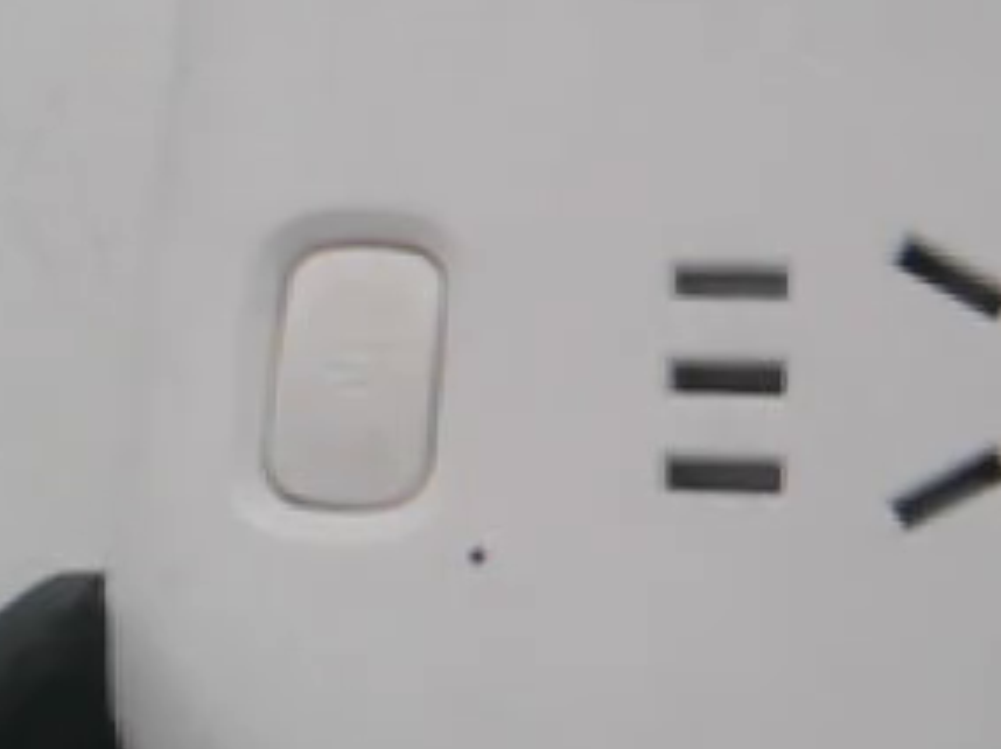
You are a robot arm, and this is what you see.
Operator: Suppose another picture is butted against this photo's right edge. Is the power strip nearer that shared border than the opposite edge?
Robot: yes
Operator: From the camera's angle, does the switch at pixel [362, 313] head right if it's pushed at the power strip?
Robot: yes
